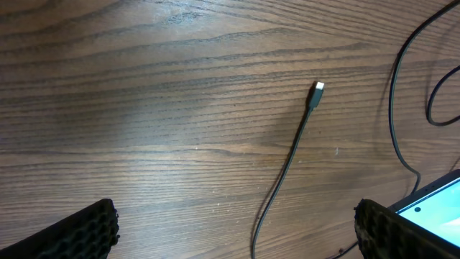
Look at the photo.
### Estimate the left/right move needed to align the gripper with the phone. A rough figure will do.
Right: 5 in.

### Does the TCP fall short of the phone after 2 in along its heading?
No.

